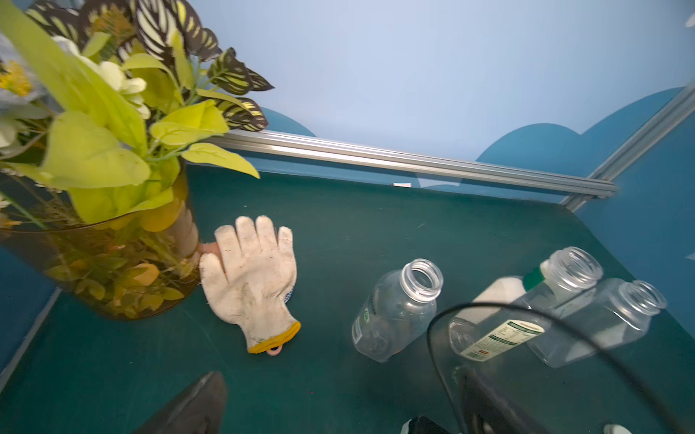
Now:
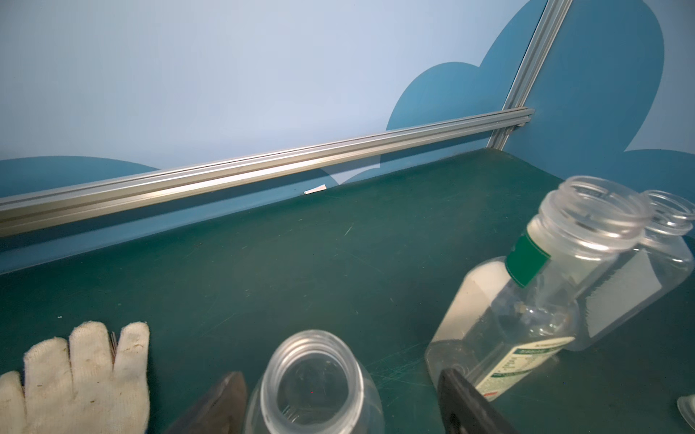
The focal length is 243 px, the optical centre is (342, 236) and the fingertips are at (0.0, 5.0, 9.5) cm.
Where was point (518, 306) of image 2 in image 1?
[521, 301]
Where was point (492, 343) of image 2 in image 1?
[498, 316]
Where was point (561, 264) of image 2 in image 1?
[550, 286]
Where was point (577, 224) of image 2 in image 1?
[565, 270]
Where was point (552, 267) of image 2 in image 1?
[544, 285]
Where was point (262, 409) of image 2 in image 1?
[402, 277]
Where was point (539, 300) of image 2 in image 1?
[533, 301]
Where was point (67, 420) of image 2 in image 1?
[259, 260]
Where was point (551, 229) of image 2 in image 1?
[551, 267]
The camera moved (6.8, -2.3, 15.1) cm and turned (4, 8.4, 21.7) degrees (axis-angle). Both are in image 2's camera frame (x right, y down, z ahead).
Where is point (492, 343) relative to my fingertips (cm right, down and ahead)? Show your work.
In image 1: (498, 316)
Lens distortion: small
Without the rotation = (498, 316) rotated by (-4, -8.4, -21.7) degrees = (474, 274)
Shift in y = 274 - 343 = -69 px
Pixels from centre = 274 - 236 = 38 px
Depth = (focal length * move down - pixels from centre * move ahead) / shift = (243 * (-2.3) - 38 * 15.1) / (-69) = (-558.9 - 573.8) / (-69) = -1132.7 / (-69) = 16.4 cm
Right of the camera ≈ 10.1 cm
Down from the camera ≈ 6.7 cm
Offset = (right, down, depth) - fingertips = (10.1, 6.7, 16.4) - (0.0, 5.0, 9.5) = (10.1, 1.7, 6.9) cm
Between the fingers? no
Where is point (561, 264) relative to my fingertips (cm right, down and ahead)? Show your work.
In image 1: (550, 286)
Lens distortion: small, but non-square pixels can throw off triangulation
Depth ≈ 12.1 cm
Right of the camera = (x - centre x) * depth / focal length = (561 - 342) * 12.1 / 243 = 10.9 cm
Down from the camera = (y - centre y) * depth / focal length = (264 - 236) * 12.1 / 243 = 1.4 cm
Offset = (right, down, depth) - fingertips = (10.9, 1.4, 12.1) - (0.0, 5.0, 9.5) = (10.9, -3.6, 2.6) cm
Between the fingers? no
